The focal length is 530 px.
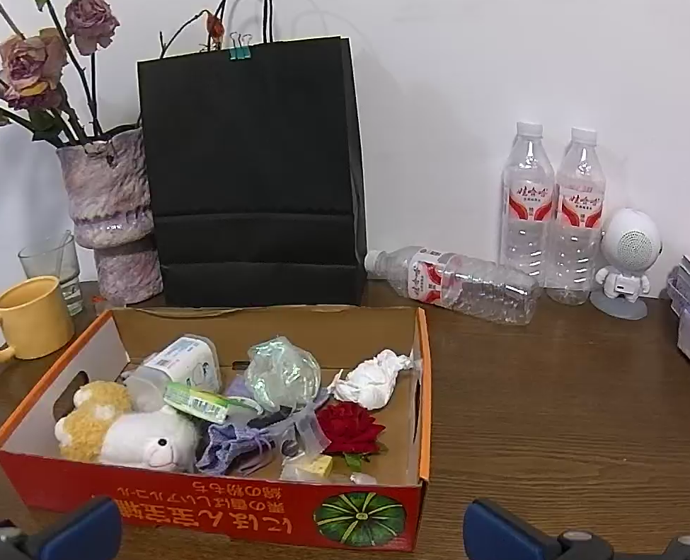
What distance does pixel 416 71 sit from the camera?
622 millimetres

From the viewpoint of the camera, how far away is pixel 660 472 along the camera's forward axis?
0.372m

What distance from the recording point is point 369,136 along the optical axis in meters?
0.667

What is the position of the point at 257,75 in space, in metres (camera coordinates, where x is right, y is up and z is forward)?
(-0.092, 0.233, 0.554)

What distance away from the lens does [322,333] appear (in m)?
0.512

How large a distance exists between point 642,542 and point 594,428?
0.133 m

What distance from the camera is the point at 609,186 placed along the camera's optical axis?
63.0 centimetres

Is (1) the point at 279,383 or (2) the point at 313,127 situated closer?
(1) the point at 279,383

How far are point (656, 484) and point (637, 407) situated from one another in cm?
10.7

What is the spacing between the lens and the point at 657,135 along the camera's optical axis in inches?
23.12

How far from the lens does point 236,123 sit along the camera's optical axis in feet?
1.893

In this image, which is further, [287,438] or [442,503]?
[287,438]

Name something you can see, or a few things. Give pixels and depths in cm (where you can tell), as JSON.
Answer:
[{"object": "clear bag", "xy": [283, 370]}, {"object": "purple cloth", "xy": [233, 445], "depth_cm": 37.0}, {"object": "red cardboard box", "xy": [223, 515], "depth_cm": 32.0}, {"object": "plush sheep", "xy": [145, 438], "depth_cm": 37.1}, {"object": "red rose", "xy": [350, 423], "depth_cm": 40.5}, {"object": "crumpled tissue", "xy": [371, 377], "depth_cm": 46.0}]

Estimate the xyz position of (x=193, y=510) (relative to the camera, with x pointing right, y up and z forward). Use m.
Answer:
(-0.102, -0.155, 0.321)

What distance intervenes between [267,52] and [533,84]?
1.049 feet

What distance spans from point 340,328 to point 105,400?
0.229m

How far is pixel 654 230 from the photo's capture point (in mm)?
583

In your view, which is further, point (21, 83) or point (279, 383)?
point (21, 83)
